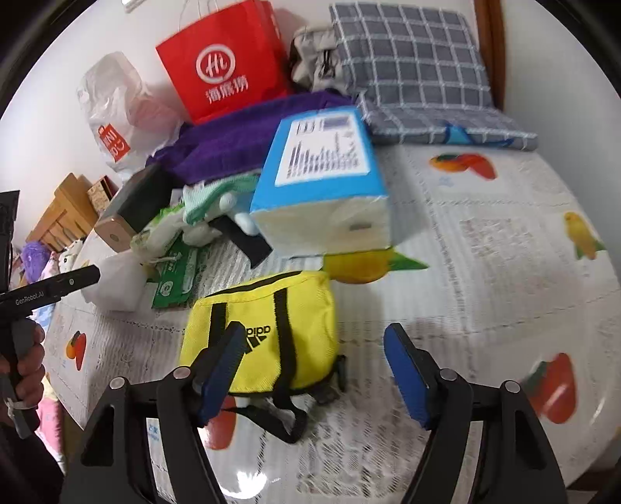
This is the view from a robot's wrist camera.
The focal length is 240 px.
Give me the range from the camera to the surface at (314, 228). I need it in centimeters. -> Maybe 15.9 centimeters.
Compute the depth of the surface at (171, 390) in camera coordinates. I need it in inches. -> Somewhere near 2.3 inches.
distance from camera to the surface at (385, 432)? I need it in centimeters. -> The surface at (385, 432) sits about 10.3 centimeters away.
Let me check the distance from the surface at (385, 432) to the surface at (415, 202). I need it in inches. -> They're about 7.1 inches apart.
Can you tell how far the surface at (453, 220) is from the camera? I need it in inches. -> The depth is 6.9 inches.
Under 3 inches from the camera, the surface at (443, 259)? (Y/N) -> N.
